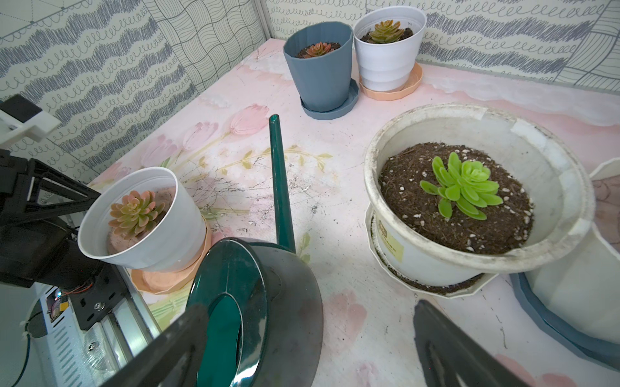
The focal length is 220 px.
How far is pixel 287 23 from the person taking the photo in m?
0.73

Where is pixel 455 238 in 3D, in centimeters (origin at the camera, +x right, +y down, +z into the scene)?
(13.5, 4.2, 19.7)

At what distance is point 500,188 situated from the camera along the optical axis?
0.702 feet

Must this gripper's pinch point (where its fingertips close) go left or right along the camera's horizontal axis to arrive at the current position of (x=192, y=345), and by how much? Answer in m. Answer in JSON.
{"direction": "left", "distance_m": 0.045}

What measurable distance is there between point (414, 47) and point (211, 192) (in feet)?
1.52

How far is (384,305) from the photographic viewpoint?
27.3 cm

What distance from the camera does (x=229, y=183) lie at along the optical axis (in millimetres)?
440

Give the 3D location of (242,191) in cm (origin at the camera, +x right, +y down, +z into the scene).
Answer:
(-12.5, 0.4, 42.0)

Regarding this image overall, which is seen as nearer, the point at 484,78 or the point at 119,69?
the point at 484,78

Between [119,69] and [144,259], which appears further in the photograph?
[119,69]

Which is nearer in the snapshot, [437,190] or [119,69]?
[437,190]

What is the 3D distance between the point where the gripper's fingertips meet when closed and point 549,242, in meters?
0.17

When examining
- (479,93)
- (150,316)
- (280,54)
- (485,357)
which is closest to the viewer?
(485,357)

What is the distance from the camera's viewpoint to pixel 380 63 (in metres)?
0.41

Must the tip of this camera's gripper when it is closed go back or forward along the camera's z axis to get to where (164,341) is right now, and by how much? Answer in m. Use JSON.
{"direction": "back", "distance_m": 0.023}

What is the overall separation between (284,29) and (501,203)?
81.5 centimetres

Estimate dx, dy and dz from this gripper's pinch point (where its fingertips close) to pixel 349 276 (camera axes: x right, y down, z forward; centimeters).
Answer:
(5.8, 6.1, 20.4)

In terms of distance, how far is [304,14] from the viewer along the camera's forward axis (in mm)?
671

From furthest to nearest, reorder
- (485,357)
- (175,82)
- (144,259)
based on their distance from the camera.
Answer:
(175,82) > (144,259) > (485,357)

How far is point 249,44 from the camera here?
0.78 metres

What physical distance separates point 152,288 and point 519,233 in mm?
479

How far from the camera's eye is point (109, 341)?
0.32 m

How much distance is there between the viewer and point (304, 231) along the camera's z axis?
1.141 feet

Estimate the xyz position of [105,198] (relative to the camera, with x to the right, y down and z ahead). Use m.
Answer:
(-0.289, 0.012, 0.311)

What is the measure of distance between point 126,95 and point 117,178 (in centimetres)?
20.9

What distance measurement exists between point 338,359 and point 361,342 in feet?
0.11

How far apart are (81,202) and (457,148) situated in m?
0.49
